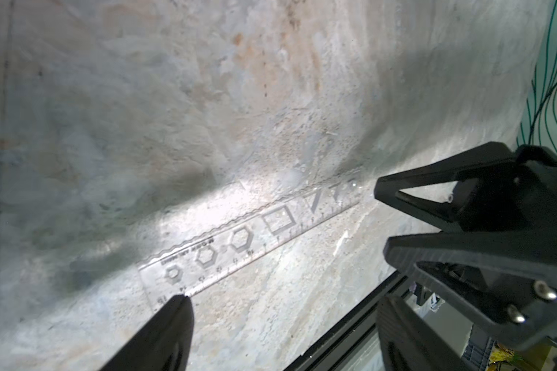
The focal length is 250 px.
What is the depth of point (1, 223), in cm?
8.3
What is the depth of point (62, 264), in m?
0.095
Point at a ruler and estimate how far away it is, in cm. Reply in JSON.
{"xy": [193, 265], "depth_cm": 12.9}
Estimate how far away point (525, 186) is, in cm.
14.5
